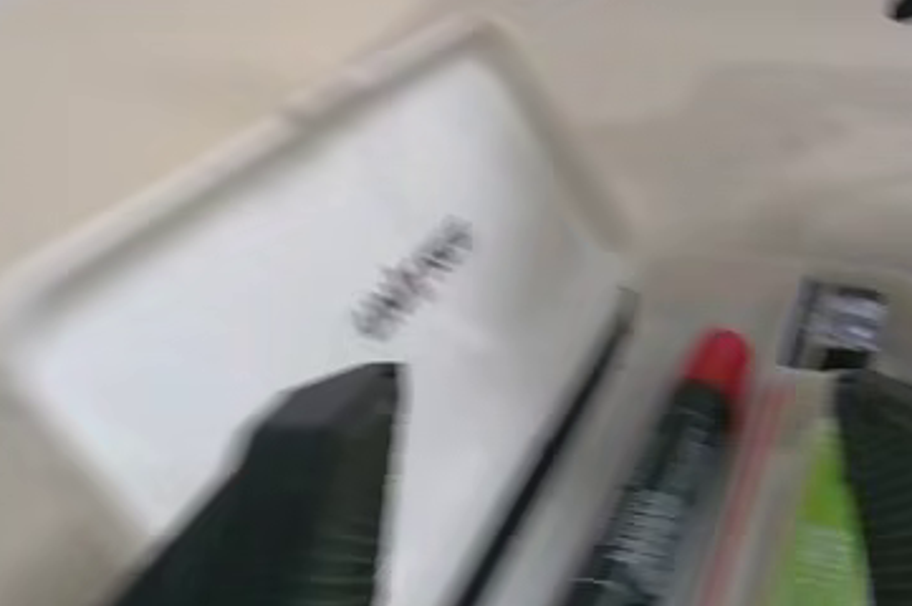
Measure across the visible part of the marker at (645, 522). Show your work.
Actual size: about 1.6 cm
Edges: (614, 507), (681, 540)
Size in pixels = sqrt((681 - 614)^2 + (540 - 507)^2) = 75 px
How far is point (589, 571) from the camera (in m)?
0.193
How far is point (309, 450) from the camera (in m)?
0.077
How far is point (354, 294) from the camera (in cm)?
21.6
